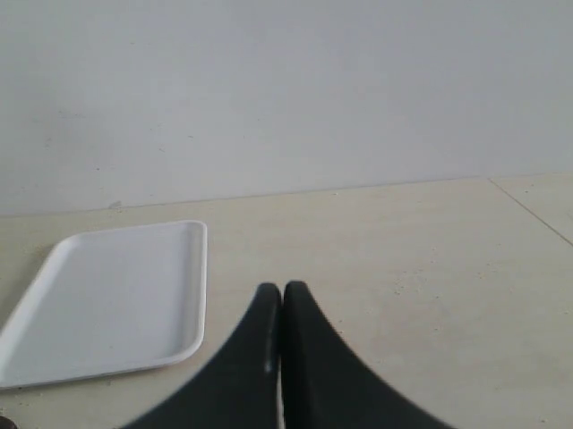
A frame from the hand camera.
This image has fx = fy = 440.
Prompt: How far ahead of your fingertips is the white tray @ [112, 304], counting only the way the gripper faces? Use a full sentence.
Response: Ignoring sideways offset, the white tray @ [112, 304] is ahead of the fingertips along the gripper's axis by 29.9 cm.

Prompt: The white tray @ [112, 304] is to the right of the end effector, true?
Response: no

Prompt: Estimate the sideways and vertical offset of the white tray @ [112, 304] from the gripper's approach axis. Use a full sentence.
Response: The sideways and vertical offset from the gripper's axis to the white tray @ [112, 304] is 17.8 cm to the left and 19.8 cm down.

